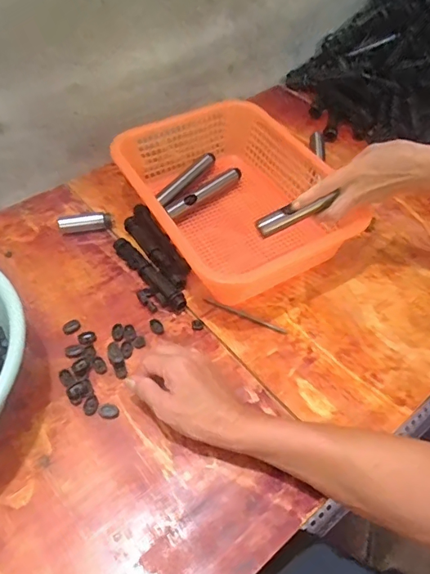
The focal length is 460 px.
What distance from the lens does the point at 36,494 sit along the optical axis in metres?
0.457

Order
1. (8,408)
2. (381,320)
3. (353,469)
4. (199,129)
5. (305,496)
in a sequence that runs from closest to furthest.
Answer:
(353,469)
(305,496)
(8,408)
(381,320)
(199,129)

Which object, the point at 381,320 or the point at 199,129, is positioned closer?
the point at 381,320

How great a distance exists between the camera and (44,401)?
51.6 cm

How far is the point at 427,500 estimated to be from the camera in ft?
1.241

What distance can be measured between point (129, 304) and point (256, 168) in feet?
1.047

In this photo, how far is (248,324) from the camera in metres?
0.587

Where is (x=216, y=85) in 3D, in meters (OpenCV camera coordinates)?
(0.002, -0.368, 0.837)

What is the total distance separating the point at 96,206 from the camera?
2.347 feet

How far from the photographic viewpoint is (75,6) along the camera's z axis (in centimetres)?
60.3

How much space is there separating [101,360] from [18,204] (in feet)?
1.063

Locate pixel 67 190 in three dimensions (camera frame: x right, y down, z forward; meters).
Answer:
(-0.235, -0.154, 0.731)

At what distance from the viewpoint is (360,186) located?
539 mm

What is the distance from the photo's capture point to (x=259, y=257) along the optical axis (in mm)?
646

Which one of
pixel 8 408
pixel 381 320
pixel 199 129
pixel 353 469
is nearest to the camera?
pixel 353 469

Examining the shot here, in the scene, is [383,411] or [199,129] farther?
[199,129]

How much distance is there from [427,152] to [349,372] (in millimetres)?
266

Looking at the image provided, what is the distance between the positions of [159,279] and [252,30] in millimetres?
526

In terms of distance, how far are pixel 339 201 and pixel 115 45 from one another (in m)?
0.412

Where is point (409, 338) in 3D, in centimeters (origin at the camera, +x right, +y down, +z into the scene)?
(24.6, 6.6, 58.0)

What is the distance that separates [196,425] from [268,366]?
0.135m

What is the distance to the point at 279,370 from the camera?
1.795 feet
